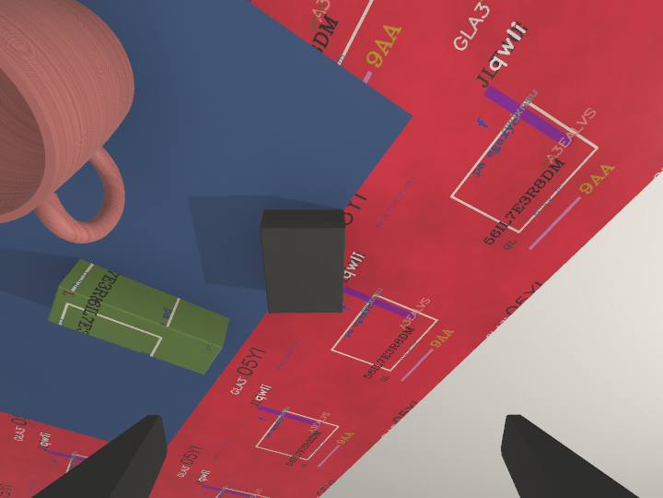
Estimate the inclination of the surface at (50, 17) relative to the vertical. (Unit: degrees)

3

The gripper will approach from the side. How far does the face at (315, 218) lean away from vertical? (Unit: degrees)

0

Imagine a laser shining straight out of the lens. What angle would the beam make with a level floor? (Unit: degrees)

56

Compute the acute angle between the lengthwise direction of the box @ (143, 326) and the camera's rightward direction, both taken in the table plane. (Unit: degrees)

32

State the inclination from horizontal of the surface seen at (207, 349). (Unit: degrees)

1

